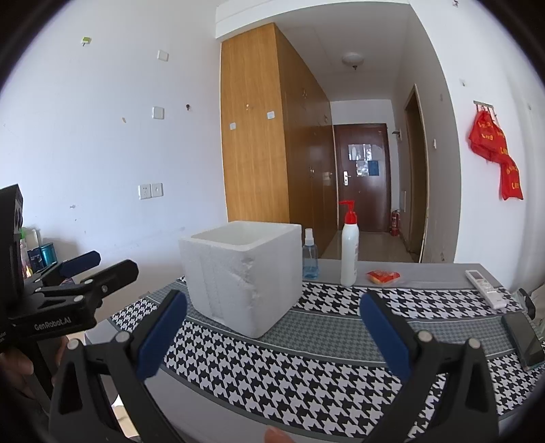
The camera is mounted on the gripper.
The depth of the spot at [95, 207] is 79.8cm.
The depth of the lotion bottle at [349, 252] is 44.3cm.
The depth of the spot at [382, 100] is 294.4cm.
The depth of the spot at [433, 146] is 131.8cm.
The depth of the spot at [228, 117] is 160.2cm.
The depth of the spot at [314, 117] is 228.4cm.
